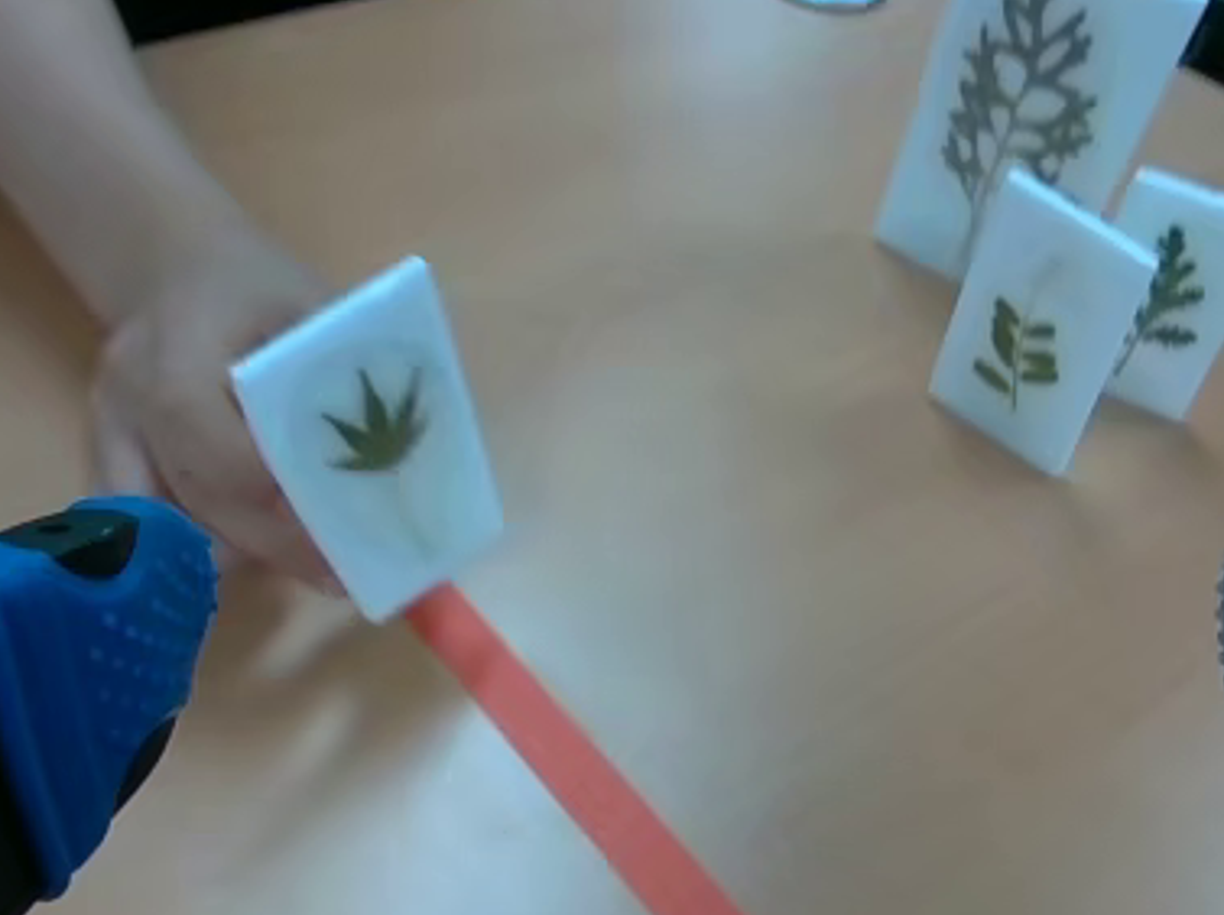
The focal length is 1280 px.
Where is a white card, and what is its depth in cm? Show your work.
Position in the image: (358, 407)
Edges: (291, 500), (470, 395)
Apparent size = √((470 − 291)² + (500 − 395)²) = 208 px
Real size ≈ 5.7 cm
Distance = focal length × real size / apparent size = 1280 × 5.7 / 208 = 35.1 cm
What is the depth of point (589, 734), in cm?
37.5
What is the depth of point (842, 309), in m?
0.539
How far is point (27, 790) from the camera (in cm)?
9.1
